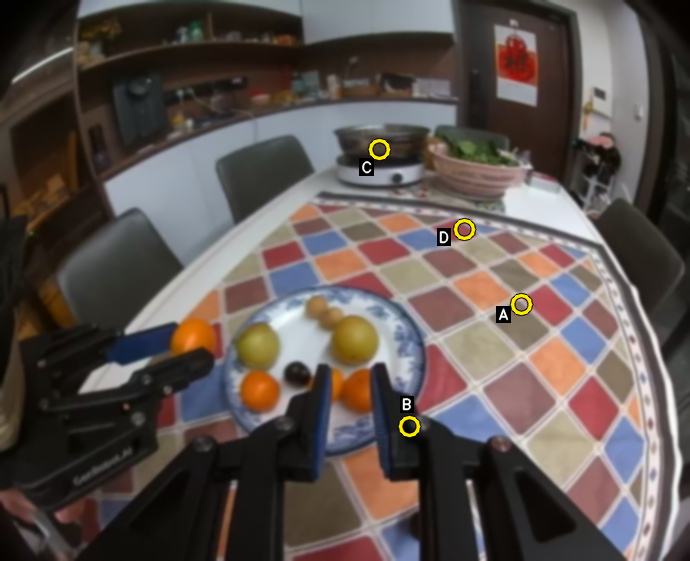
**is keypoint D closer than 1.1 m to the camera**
Yes

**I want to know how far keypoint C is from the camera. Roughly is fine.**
0.60 m

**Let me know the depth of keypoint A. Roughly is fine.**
0.31 m

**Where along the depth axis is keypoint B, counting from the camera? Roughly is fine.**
0.07 m

